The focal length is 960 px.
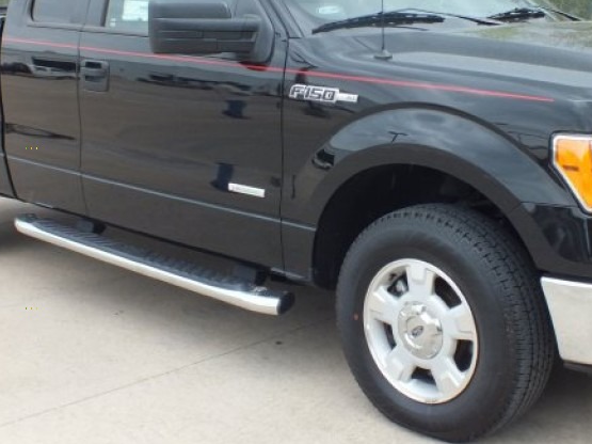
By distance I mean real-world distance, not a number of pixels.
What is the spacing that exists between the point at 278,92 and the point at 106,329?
5.48 feet

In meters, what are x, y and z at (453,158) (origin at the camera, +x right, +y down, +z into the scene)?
(0.52, -0.21, 3.11)

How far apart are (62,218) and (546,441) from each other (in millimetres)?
3253

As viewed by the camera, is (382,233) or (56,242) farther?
(56,242)

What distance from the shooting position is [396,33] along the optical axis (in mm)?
3656

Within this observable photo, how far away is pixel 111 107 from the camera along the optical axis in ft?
14.4

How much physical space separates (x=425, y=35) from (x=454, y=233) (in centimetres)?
85

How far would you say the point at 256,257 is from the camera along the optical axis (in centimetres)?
396

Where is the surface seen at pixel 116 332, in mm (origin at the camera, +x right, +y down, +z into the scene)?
(-845, 521, 4652)

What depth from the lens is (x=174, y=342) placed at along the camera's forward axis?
4.50 m

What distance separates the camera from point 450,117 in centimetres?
316

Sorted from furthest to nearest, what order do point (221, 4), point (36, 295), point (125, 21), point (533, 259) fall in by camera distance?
1. point (36, 295)
2. point (125, 21)
3. point (221, 4)
4. point (533, 259)

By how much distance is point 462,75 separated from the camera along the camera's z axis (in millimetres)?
3188

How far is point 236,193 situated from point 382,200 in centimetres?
60

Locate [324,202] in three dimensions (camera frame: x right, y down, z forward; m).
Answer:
(0.11, -0.07, 3.56)

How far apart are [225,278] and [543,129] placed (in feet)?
5.52

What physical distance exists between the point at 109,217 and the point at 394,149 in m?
1.83

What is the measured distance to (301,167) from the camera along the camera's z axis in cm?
363

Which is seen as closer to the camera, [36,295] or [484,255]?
[484,255]

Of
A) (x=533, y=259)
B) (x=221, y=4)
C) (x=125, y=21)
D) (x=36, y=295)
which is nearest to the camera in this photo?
(x=533, y=259)

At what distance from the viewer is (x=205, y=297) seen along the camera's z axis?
5179 millimetres

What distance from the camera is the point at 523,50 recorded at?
3309 millimetres

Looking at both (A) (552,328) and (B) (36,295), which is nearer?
(A) (552,328)
